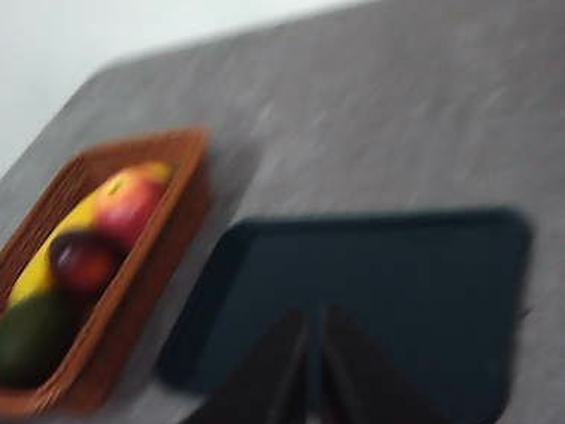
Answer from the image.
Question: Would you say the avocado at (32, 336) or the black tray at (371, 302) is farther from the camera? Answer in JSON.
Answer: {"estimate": "avocado"}

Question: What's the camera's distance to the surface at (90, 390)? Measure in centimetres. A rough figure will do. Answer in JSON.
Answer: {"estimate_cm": 52}

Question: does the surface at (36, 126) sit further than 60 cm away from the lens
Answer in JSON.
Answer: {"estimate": true}

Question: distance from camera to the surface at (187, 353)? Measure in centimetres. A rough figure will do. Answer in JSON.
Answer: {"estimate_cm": 53}

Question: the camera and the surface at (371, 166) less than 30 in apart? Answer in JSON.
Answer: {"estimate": true}

